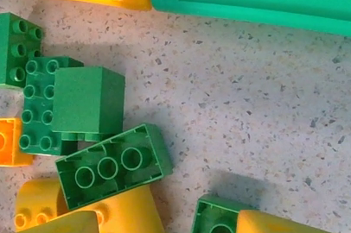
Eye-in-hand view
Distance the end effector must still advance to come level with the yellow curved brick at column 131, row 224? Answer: approx. 5.9 cm
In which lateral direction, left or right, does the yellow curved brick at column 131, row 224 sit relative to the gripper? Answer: left
